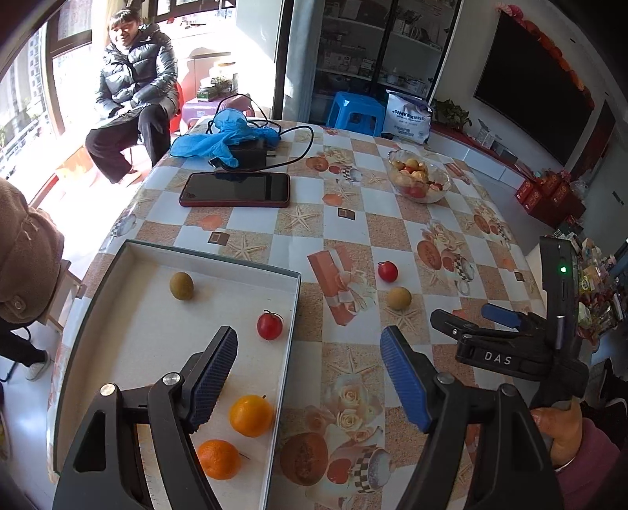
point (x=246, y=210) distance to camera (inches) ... 12.4
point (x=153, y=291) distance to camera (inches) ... 8.8
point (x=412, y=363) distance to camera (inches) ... 3.3
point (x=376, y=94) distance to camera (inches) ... 55.0
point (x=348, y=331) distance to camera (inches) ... 9.3
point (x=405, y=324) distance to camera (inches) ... 9.8
